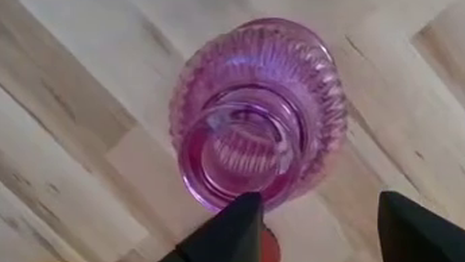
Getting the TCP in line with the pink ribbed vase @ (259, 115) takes 2 centimetres left and 2 centimetres up.
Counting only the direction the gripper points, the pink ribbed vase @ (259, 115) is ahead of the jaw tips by 2 centimetres.
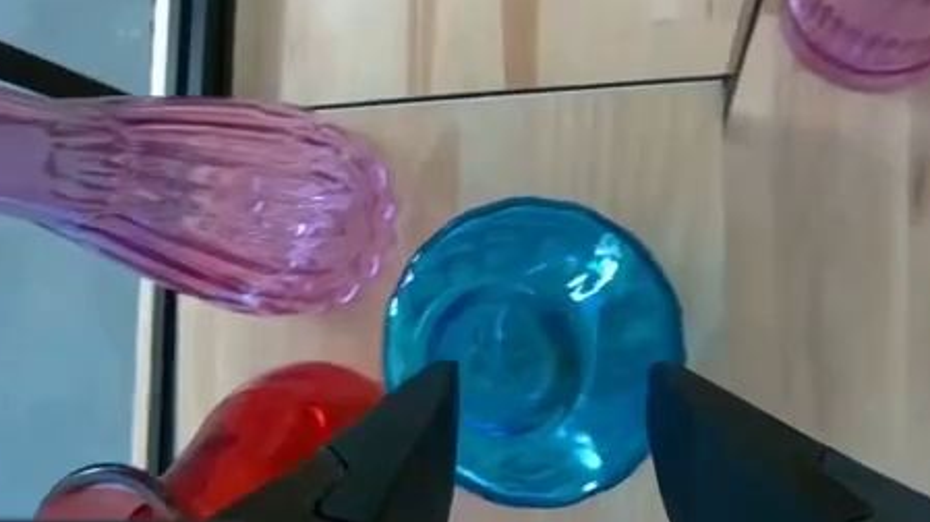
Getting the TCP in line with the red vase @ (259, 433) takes 7 centimetres left and 4 centimetres down.
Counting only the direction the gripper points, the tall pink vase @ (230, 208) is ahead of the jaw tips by 7 centimetres.
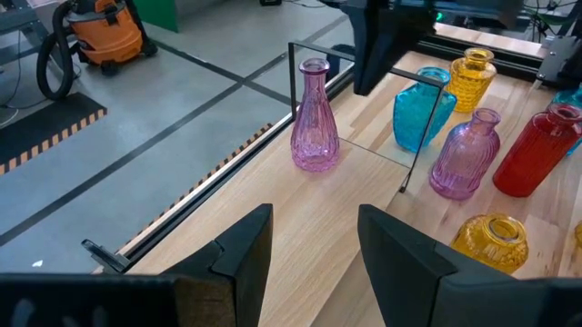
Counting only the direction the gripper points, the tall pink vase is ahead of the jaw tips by 30 centimetres.
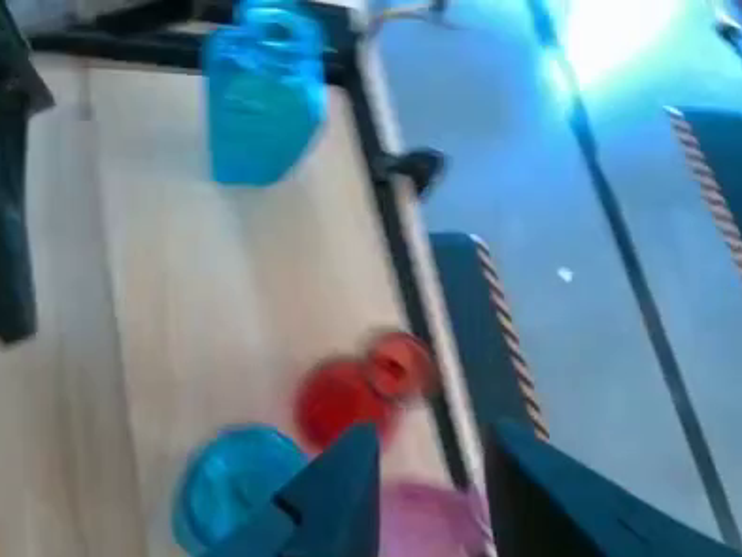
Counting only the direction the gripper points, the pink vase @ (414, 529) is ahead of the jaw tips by 16 centimetres.
